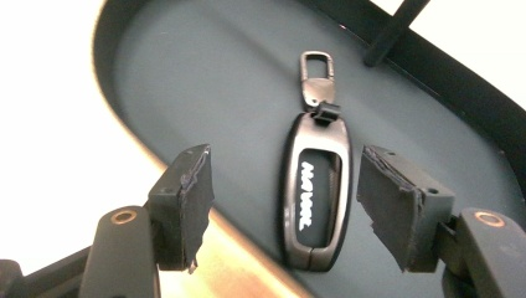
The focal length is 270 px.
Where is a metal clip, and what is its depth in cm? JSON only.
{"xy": [316, 86], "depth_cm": 18.0}
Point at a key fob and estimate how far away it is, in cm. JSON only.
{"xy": [318, 155], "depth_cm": 15.7}
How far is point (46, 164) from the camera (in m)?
0.163
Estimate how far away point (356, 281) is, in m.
0.153
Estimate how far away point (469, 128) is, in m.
0.179
